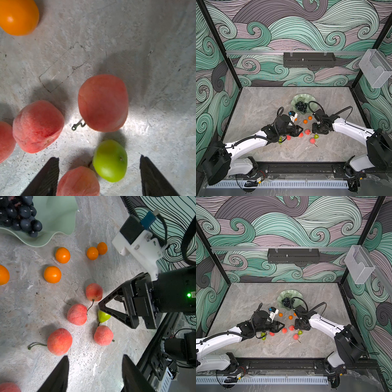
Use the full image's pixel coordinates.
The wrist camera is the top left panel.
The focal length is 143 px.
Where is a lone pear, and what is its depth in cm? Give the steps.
Position in the image: (109, 160)
Endpoints: (94, 152), (127, 169)
Apparent size = sqrt((127 - 94)^2 + (169 - 152)^2) = 37 px
True size ≈ 3.1 cm
Depth = focal length * true size / apparent size = 143 * 3.1 / 37 = 12.0 cm
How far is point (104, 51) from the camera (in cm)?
12.6
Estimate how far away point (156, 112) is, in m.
0.131
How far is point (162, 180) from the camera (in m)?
0.072
